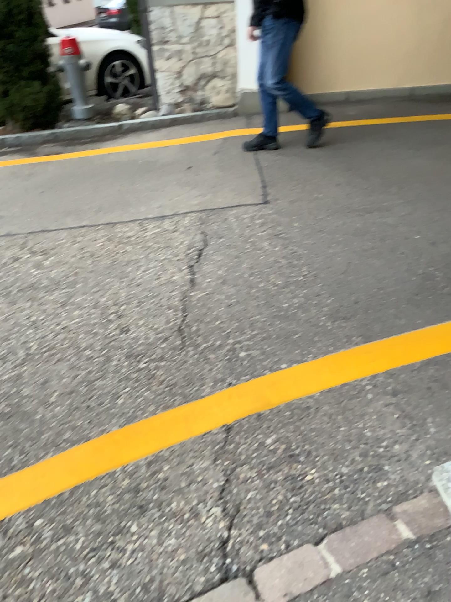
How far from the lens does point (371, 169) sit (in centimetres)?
350

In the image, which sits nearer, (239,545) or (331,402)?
(239,545)

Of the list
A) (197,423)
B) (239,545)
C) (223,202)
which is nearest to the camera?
(239,545)

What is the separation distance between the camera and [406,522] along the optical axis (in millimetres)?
1320

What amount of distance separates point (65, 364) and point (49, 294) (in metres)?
0.61

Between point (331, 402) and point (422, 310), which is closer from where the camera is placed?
point (331, 402)

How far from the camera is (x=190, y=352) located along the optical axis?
2.02m

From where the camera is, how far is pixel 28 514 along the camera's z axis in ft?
4.74

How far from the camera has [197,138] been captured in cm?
457

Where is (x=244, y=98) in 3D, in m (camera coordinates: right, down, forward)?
(0.20, -1.93, 4.89)

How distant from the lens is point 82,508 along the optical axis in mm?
1470

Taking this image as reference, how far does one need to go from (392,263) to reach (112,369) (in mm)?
1402

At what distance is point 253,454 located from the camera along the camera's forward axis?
1.56m

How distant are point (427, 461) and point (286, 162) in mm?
2703

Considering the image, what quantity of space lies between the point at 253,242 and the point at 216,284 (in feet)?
1.46

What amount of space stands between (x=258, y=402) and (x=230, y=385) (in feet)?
0.46

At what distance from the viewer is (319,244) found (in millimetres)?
2631

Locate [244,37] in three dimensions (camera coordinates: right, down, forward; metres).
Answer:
(0.19, -2.42, 4.69)

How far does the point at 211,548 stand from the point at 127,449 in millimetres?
458

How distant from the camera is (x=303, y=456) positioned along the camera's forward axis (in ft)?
5.05

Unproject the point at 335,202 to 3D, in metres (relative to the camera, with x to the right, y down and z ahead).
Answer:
(0.69, -0.57, 3.07)

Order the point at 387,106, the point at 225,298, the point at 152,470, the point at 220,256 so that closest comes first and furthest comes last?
the point at 152,470 < the point at 225,298 < the point at 220,256 < the point at 387,106

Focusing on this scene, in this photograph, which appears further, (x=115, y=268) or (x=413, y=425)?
(x=115, y=268)
